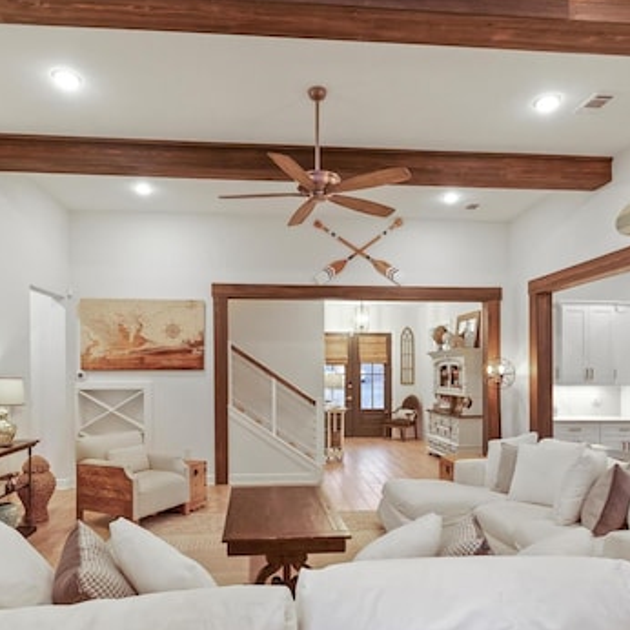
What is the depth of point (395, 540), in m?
1.923
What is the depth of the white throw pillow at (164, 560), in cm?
173.0
